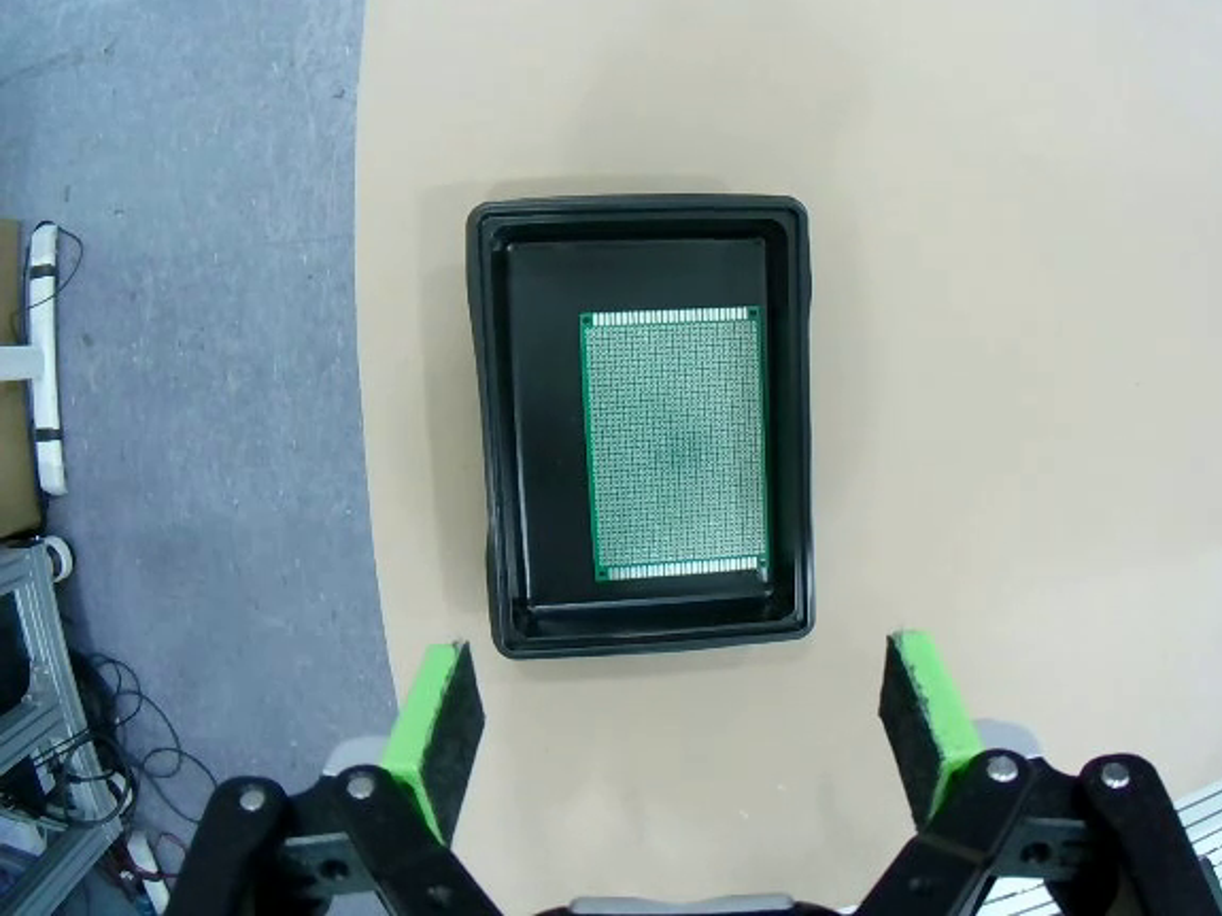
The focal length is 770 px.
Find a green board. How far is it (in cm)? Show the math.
Position in the image: (672, 379)
Edges: (670, 311), (682, 575)
Span in the image = √((682 - 670)² + (575 - 311)²) = 264 px
Real span ≈ 11.8 cm
Distance from the camera = focal length · real span / span in the image = 770 · 11.8 / 264 = 34.4 cm
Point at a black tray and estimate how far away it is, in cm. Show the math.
Position in the image: (549, 262)
Edges: (634, 196), (659, 648)
Span in the image = √((659 - 634)² + (648 - 196)²) = 453 px
Real span ≈ 19.0 cm
Distance from the camera = focal length · real span / span in the image = 770 · 19.0 / 453 = 32.3 cm
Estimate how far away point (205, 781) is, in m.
1.169
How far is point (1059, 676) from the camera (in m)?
0.382
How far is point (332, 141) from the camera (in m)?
1.099
